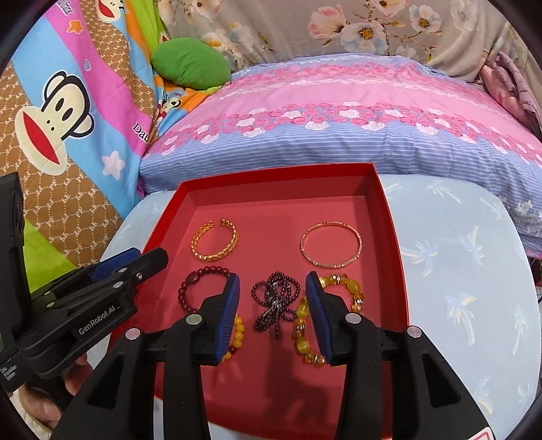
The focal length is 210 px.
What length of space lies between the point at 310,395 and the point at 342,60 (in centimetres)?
100.8

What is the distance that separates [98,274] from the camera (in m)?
0.13

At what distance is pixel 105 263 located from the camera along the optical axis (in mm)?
140

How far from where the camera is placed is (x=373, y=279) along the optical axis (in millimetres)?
168

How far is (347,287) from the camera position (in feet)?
0.56

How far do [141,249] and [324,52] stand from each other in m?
1.03

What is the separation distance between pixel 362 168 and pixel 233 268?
0.565 ft

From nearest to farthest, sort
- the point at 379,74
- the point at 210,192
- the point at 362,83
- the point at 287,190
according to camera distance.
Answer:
1. the point at 287,190
2. the point at 210,192
3. the point at 362,83
4. the point at 379,74

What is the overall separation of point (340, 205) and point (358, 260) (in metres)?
0.07

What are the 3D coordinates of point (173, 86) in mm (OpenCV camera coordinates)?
(-370, -534, 593)

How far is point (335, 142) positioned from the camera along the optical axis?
0.27 m

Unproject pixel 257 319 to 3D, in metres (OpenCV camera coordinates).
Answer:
(-0.012, 0.077, 0.167)

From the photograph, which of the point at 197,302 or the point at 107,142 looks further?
the point at 107,142

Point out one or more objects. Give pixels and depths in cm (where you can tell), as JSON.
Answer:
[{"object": "shallow red cardboard box", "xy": [386, 217], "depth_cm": 15.5}, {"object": "knot", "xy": [275, 306], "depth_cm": 16.9}, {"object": "thin rose-gold bangle", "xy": [331, 245]}]

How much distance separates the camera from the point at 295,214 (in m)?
0.24

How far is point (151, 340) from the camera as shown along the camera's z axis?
2.67 inches

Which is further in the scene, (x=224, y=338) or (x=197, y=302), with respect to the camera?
(x=197, y=302)

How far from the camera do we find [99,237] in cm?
28.9
